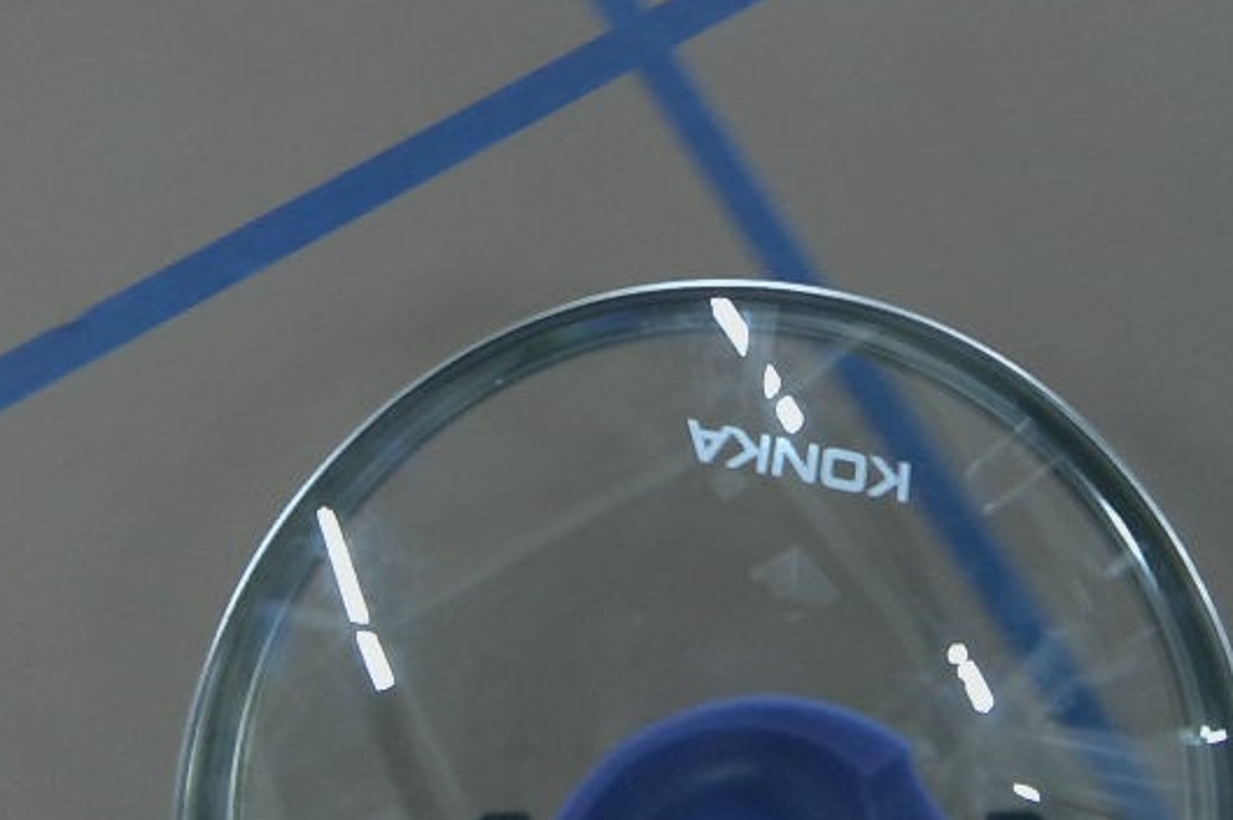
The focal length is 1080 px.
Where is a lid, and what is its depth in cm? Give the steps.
Pixel: (702, 553)
Endpoints: (259, 554), (1182, 554)
Apparent size = 1182 - 259 = 923 px
Physical size ~ 16.9 cm
Distance = focal length * physical size / apparent size = 1080 * 16.9 / 923 = 19.8 cm
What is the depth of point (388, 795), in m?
0.20
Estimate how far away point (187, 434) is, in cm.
22.2
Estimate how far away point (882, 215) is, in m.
0.24
